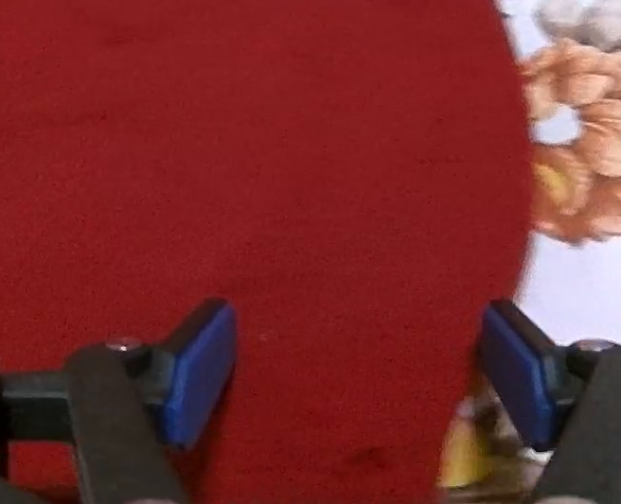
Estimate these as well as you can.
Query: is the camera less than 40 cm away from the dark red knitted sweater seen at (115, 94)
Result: yep
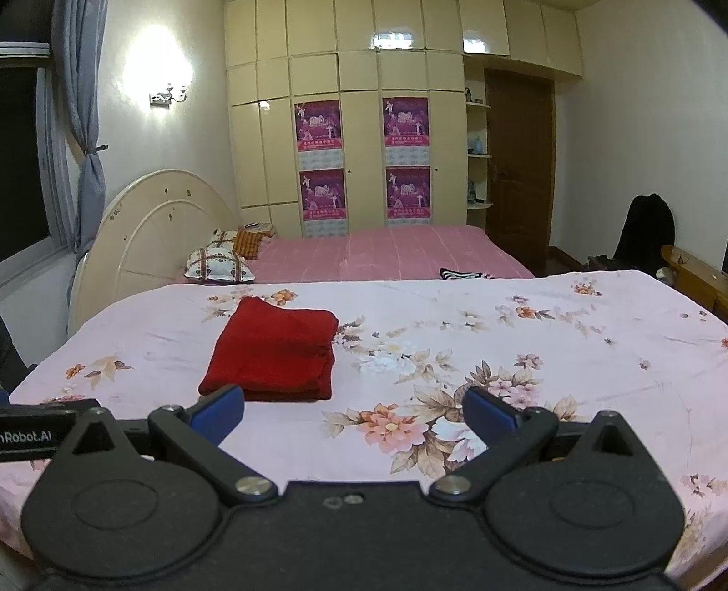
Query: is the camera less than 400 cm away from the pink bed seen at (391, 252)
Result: yep
